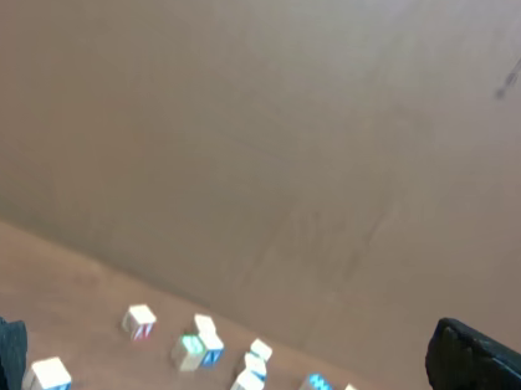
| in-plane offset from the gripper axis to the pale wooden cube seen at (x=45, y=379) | 6.1in to the left, then 9.6in down |
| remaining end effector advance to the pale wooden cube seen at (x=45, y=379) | 7.5in |
